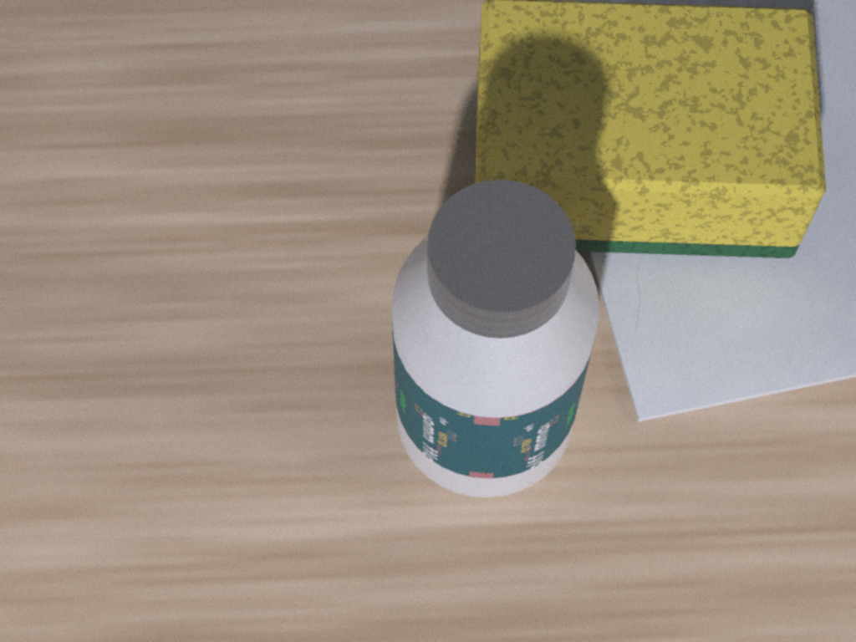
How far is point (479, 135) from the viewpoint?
39.6 cm

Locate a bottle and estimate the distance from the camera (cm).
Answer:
[491, 339], 32.6 cm

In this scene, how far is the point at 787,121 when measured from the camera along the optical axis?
1.300 feet

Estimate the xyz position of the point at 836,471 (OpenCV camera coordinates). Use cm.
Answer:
(10.3, 3.8, 40.0)

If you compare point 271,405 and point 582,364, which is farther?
point 271,405

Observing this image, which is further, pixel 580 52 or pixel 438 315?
pixel 580 52

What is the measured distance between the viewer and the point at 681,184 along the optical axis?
0.389 m

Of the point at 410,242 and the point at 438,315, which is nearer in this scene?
the point at 438,315

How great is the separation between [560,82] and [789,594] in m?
0.140

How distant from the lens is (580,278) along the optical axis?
33.9 cm

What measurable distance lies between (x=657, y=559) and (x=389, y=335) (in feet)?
0.295

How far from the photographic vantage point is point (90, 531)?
0.393 metres

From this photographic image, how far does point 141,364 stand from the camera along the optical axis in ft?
1.348

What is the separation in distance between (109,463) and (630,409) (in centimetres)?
13.3

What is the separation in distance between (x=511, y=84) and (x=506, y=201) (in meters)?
0.085

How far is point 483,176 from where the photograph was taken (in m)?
0.390

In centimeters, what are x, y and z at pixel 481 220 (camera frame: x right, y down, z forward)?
(1.1, -2.0, 32.2)

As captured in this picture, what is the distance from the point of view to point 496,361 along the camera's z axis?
1.081 feet
